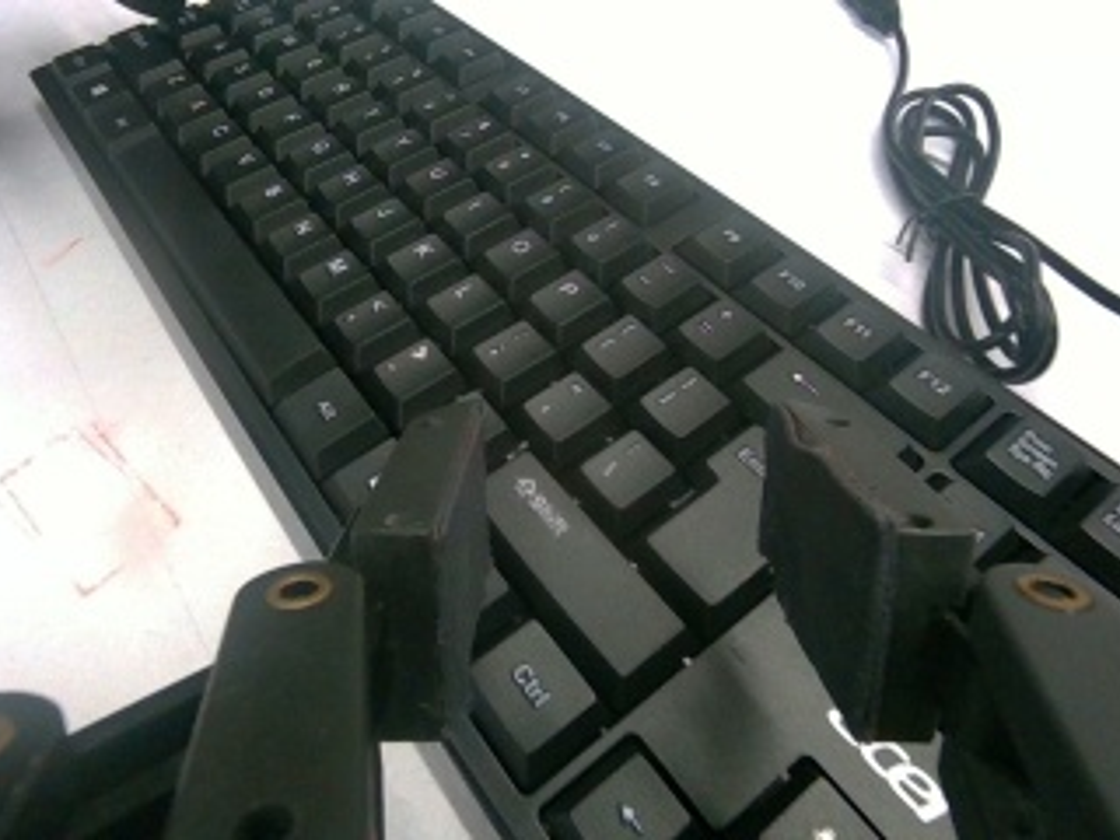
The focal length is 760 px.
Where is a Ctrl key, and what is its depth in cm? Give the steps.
Position in the image: (537, 708)
Edge pixels: (491, 655), (568, 754)
Size in the image = √((568 - 491)² + (754 - 655)²) = 125 px
Physical size ≈ 2.0 cm
Distance = focal length × physical size / size in the image = 760 × 2.0 / 125 = 12.2 cm
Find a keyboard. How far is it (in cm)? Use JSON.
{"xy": [421, 243], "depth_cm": 18.4}
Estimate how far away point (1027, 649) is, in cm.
6.0
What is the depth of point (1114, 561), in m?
0.128
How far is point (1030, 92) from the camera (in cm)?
25.3
